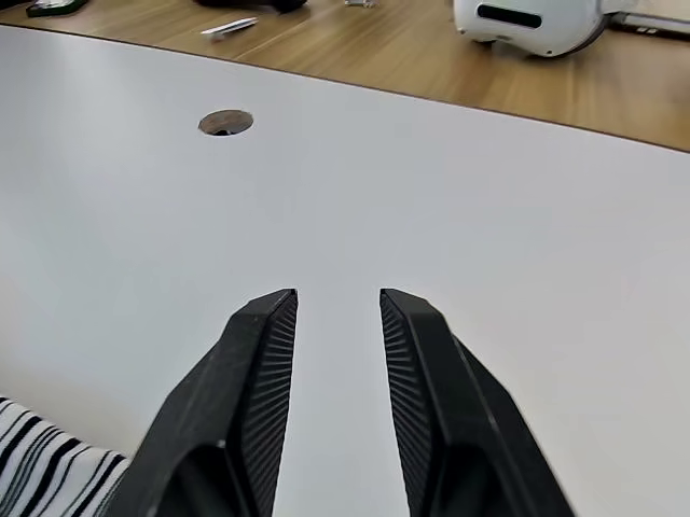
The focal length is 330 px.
[request] Not the pixel distance, the real one: how far is the spot at pixel column 44, row 474 from the spot at column 512, row 55?
[reply] 0.592 metres
[request] Which is closer to where the photo was taken from, the spot at column 547, row 41 or the spot at column 441, row 189?
[reply] the spot at column 441, row 189
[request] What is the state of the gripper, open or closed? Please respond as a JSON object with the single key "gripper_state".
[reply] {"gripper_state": "open"}
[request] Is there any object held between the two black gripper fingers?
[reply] No, there is nothing held between the gripper fingers.
[request] If I'm looking through this camera, how far away is the spot at pixel column 44, row 474?
[reply] 0.133 metres
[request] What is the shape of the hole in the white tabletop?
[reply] The hole in the white tabletop is round.
